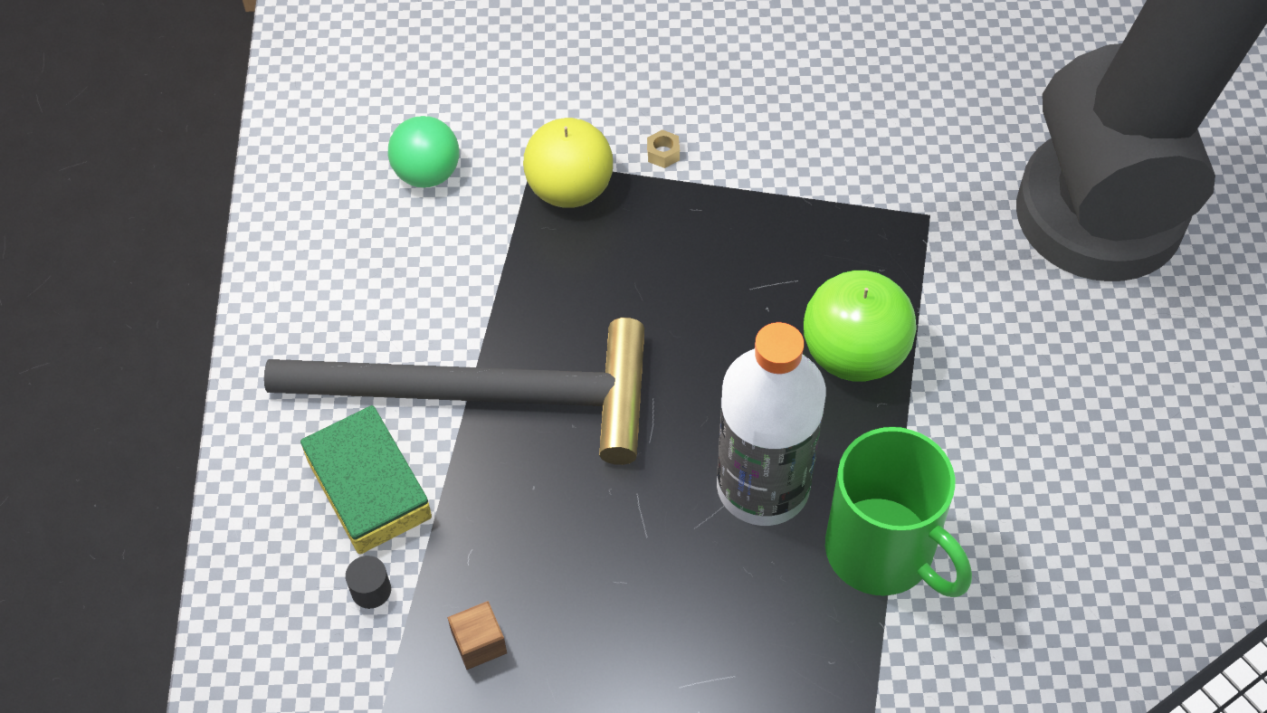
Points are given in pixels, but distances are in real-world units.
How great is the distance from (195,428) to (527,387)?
1.035 m

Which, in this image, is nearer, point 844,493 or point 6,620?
point 844,493

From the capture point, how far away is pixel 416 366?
1.236 meters

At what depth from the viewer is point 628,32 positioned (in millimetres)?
1442

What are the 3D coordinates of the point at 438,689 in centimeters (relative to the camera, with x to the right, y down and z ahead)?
(-13.1, 22.3, 112.8)

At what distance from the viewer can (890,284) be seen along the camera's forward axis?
1216mm

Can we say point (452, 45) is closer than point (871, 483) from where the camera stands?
No

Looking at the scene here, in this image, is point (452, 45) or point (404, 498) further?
point (452, 45)

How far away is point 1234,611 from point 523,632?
1.597 ft

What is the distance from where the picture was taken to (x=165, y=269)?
227.4 centimetres

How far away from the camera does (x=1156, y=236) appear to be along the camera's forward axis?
4.191 feet

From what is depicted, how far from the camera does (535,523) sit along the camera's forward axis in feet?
3.914

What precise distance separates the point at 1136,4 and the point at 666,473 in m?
0.614

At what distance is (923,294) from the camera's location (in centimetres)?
129.4

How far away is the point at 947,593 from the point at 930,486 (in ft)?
0.239

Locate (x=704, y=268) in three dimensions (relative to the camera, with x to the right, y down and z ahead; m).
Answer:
(0.055, -0.069, 1.309)

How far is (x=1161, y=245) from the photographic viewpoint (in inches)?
50.16
